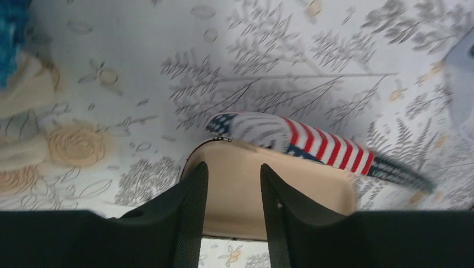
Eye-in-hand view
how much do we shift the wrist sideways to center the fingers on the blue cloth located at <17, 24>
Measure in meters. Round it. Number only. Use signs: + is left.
0.08

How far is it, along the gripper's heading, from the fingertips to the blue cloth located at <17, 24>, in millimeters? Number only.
7

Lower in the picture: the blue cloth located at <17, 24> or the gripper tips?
the gripper tips

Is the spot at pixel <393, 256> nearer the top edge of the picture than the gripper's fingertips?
no

